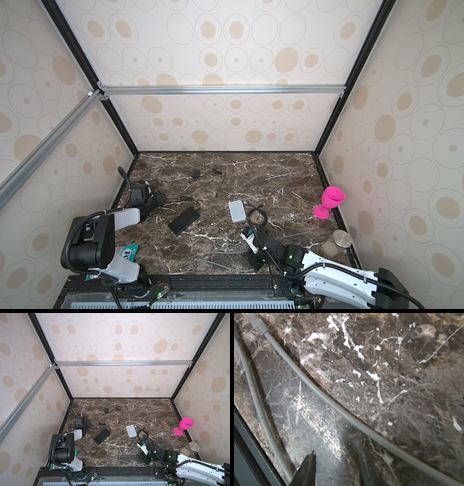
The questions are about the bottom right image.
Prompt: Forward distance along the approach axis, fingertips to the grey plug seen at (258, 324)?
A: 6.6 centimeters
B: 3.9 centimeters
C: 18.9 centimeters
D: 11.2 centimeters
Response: D

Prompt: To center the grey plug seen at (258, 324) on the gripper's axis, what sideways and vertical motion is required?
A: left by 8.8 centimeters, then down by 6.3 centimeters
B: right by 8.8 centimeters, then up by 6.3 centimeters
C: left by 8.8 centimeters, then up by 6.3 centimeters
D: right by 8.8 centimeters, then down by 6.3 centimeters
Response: C

